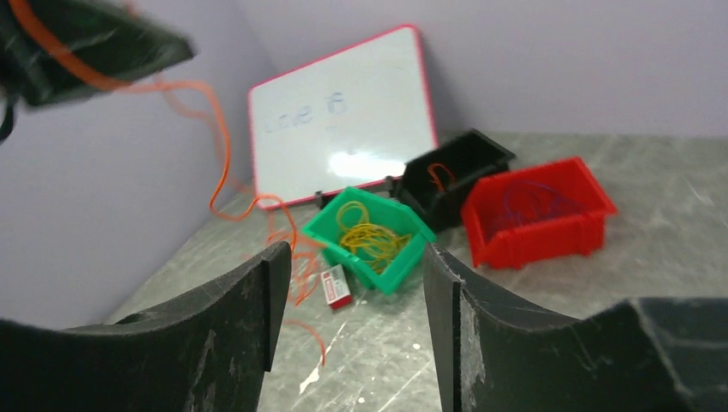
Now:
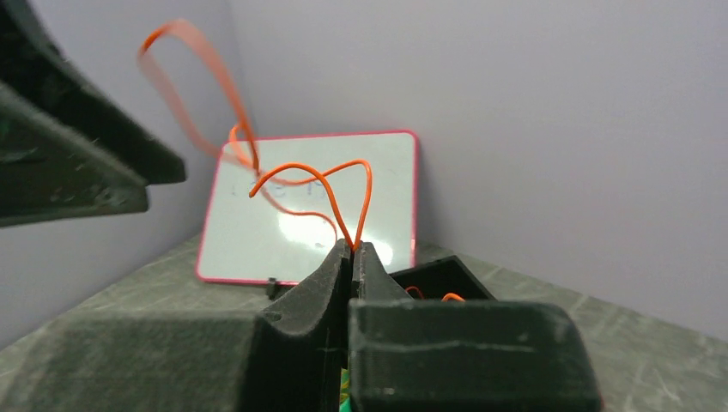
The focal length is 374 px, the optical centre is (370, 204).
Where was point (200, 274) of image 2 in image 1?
[261, 205]
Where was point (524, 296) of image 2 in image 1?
[551, 151]
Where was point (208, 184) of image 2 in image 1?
[248, 133]
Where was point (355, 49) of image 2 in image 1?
out of view
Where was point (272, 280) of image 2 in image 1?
[318, 193]
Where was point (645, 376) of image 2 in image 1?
[675, 189]
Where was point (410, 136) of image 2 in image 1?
[410, 29]
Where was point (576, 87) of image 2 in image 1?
out of view
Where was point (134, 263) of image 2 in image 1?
[209, 212]
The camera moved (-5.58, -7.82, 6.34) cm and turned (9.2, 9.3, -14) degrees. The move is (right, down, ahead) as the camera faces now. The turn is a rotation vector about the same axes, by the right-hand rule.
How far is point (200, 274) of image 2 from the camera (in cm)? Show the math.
Same point in image 1: (261, 205)
Lens distortion: small
With the camera's turn undone = (261, 205) rotated by (-9.2, -9.3, 14) degrees = (186, 231)
Disparity in y = 231 - 274 = -43 px
Pixels from centre = 231 - 204 = 27 px
Depth = (focal length * move down - pixels from centre * move ahead) / disparity = (374 * (-7.82) - 27 * 6.34) / (-43) = (-2924.68 - 171.18) / (-43) = -3095.86 / (-43) = 72.0 cm
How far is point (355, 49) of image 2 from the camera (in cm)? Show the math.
Same point in image 1: out of view, so can't triangulate
Depth by eye: about 69.9 cm
